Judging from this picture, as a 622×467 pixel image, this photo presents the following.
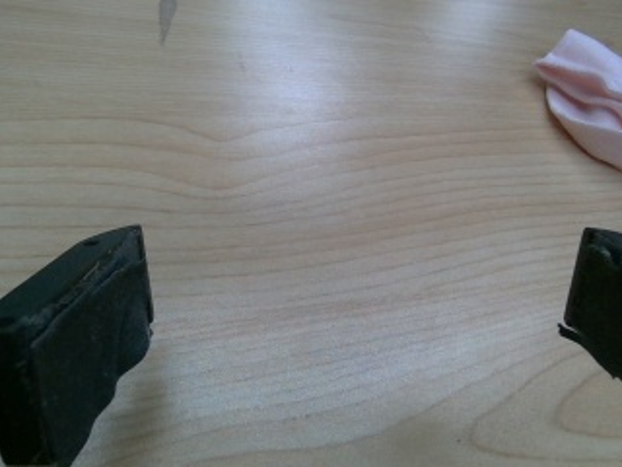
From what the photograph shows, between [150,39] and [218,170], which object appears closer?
[218,170]

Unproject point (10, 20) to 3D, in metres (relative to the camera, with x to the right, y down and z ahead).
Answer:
(-0.128, -0.091, 0.180)

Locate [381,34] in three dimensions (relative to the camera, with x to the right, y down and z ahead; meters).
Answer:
(0.040, -0.113, 0.239)

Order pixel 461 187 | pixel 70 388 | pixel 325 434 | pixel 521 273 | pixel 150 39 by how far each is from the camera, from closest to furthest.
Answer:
pixel 70 388, pixel 325 434, pixel 521 273, pixel 461 187, pixel 150 39

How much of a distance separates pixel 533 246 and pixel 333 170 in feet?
0.265

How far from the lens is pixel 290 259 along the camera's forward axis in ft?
0.437

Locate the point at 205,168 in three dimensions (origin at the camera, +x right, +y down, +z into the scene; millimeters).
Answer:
(-37, -23, 150)

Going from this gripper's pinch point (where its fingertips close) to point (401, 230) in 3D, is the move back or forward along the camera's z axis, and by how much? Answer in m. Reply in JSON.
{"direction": "forward", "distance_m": 0.038}

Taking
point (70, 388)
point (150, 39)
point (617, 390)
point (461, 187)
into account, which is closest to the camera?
point (70, 388)

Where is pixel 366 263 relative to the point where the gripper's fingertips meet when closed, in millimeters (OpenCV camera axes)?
(7, 8, 26)

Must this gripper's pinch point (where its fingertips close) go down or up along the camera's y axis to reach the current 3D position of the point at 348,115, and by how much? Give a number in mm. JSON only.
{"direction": "up", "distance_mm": 54}

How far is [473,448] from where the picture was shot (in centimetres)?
10.8

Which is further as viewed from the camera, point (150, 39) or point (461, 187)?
point (150, 39)

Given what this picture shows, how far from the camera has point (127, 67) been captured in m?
0.176

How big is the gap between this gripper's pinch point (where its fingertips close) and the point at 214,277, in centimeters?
4.3

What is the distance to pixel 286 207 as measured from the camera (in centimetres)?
14.6

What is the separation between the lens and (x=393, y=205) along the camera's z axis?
15.7 cm

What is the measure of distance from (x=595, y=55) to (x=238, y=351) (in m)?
0.257

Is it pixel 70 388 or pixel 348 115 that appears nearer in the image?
pixel 70 388

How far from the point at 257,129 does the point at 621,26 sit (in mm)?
330

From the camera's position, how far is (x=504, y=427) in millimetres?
113

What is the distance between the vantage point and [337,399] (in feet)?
0.358

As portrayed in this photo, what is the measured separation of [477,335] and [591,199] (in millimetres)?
101

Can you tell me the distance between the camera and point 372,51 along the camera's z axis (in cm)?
22.4

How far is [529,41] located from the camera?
0.273m

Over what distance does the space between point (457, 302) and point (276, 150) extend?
86 mm

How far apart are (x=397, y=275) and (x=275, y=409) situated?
0.190 ft
